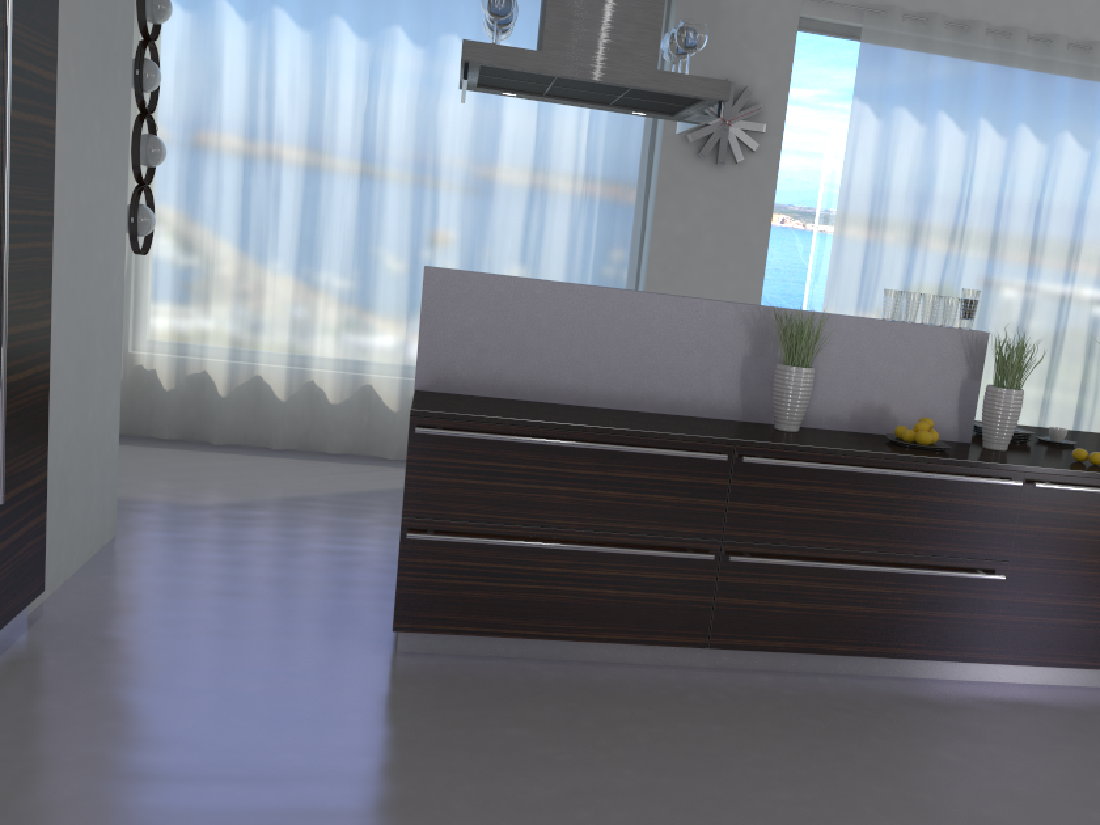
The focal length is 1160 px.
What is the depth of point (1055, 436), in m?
4.980
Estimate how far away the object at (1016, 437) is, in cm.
495.3
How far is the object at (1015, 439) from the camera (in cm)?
495.5
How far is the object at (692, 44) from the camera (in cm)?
443.2
